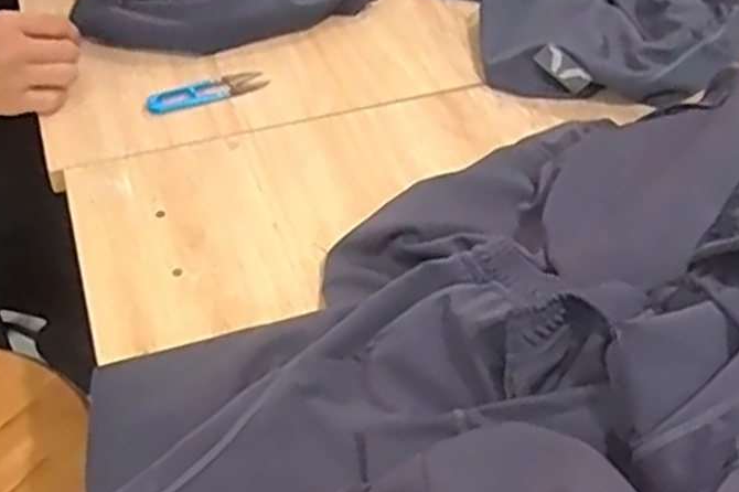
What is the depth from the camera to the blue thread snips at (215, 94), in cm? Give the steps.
Opposite edges: (146, 108), (263, 76)
Real size parallel to the image plane ~ 12.0 cm
Apparent size = sqrt((263 - 146)**2 + (108 - 76)**2) = 121 px
Focal length ~ 850 px
Distance = focal length * real size / apparent size = 850 * 12.0 / 121 = 84.3 cm
